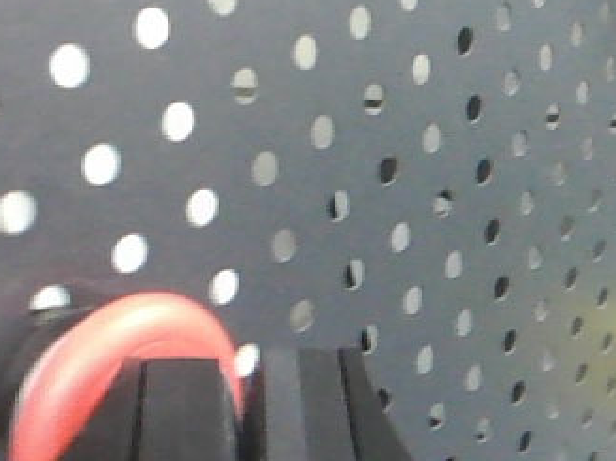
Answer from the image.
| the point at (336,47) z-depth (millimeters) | 177 |
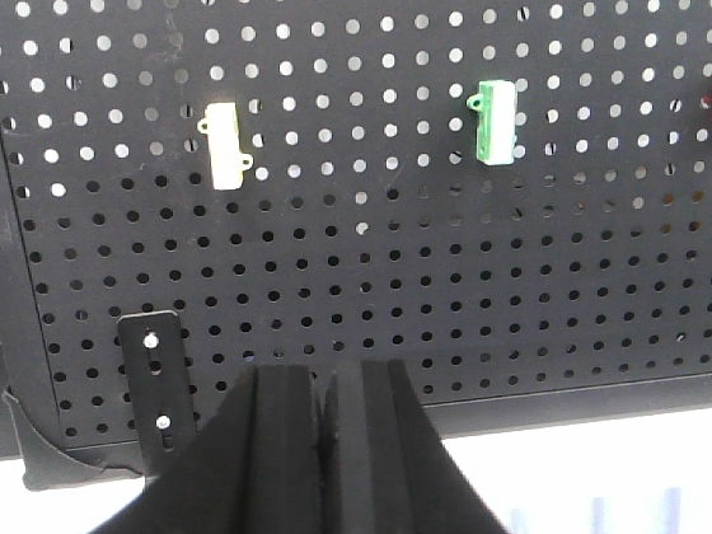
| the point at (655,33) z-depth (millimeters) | 305 |
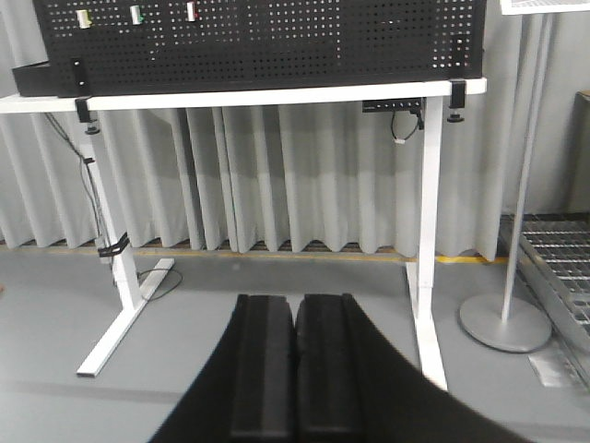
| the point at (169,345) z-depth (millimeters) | 1526 |
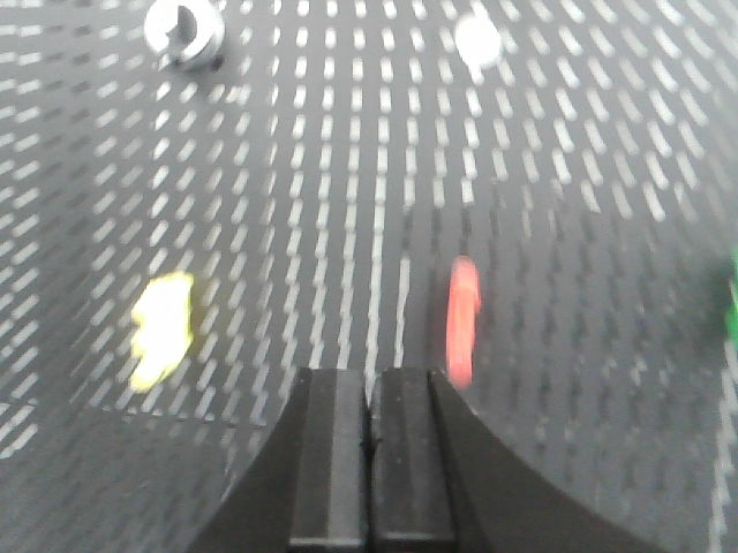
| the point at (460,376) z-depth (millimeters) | 300 |
